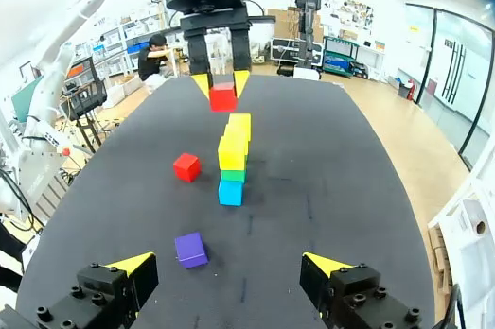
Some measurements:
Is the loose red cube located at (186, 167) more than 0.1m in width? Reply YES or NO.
NO
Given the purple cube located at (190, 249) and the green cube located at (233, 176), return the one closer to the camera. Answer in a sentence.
Of the purple cube located at (190, 249) and the green cube located at (233, 176), the shallower in depth is the purple cube.
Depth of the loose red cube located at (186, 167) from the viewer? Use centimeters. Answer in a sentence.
The distance from the camera to the loose red cube located at (186, 167) is 29.8cm.
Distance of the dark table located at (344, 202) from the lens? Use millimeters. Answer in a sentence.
The dark table located at (344, 202) sits 271mm from the camera.
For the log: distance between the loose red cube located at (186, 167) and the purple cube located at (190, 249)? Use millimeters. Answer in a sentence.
The distance separating the loose red cube located at (186, 167) and the purple cube located at (190, 249) is roughly 134mm.
